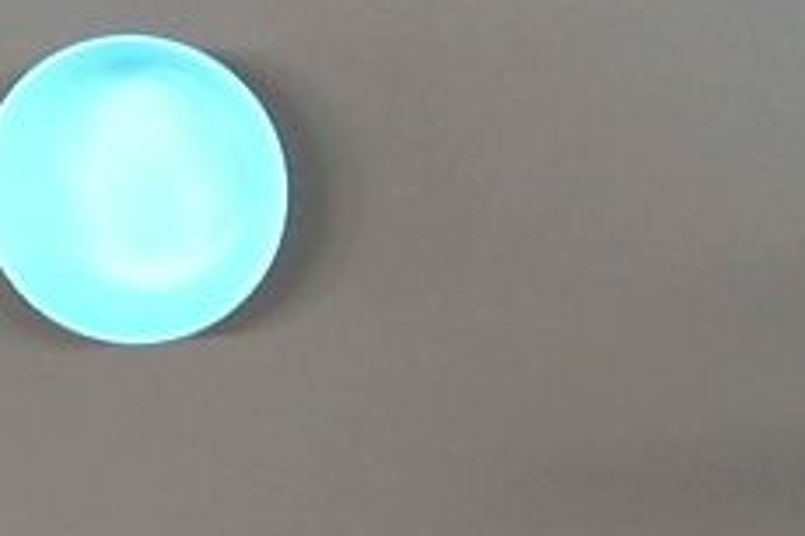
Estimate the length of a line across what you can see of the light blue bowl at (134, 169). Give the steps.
Real span ≈ 12.2 cm
Edge pixels: (133, 36), (133, 341)
Apparent span = 341 − 36 = 305 px
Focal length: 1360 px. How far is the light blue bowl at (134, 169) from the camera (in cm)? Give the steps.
Depth = focal length × real span / apparent span = 1360 × 12.2 / 305 = 54.4 cm
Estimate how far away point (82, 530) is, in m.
0.597
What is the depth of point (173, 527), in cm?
59.6
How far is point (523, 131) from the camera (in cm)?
55.8
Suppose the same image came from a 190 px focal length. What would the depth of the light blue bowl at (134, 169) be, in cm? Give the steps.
Depth = focal length × real span / apparent span = 190 × 12.2 / 305 = 7.6 cm
